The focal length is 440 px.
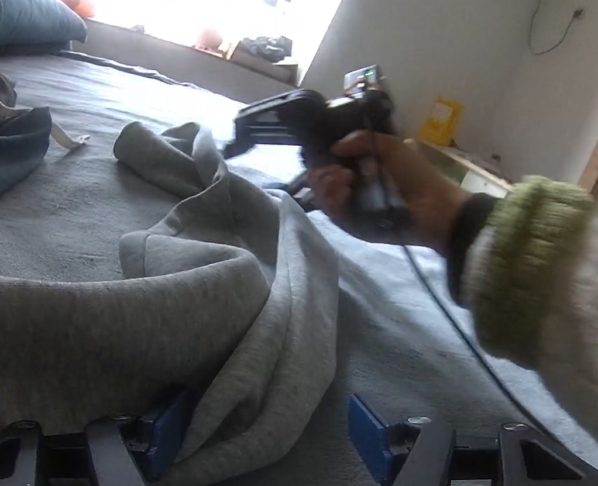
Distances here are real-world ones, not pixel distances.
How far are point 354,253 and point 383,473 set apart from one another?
355 mm

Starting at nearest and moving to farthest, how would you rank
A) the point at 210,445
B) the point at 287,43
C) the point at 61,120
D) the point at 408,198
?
the point at 210,445 → the point at 408,198 → the point at 61,120 → the point at 287,43

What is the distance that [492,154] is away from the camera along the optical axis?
2343 mm

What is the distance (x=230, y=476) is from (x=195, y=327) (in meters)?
0.051

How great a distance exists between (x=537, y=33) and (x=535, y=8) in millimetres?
200

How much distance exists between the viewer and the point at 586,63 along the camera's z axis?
75.71 inches

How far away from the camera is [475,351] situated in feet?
1.143

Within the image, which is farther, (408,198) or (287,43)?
(287,43)

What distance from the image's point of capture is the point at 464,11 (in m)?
2.122

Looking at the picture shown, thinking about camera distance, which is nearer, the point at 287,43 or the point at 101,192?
the point at 101,192

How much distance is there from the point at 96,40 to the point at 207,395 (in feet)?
6.826

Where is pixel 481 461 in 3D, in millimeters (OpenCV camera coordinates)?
(43, 49, 86)

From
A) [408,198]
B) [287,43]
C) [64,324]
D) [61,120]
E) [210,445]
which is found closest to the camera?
[64,324]

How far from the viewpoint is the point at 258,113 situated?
0.382 m

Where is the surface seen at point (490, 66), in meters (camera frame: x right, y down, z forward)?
(1.127, -1.066, 2.284)

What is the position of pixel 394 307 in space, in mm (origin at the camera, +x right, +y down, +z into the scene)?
(80, 53, 361)

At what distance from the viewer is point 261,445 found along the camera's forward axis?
0.134 metres

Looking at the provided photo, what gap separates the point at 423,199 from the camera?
1.059 ft

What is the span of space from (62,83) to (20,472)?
0.797m

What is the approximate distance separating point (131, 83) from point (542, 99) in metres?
2.192

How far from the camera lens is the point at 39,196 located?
0.290m

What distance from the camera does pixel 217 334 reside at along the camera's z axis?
13.5 cm

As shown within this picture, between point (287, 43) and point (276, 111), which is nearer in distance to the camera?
point (276, 111)
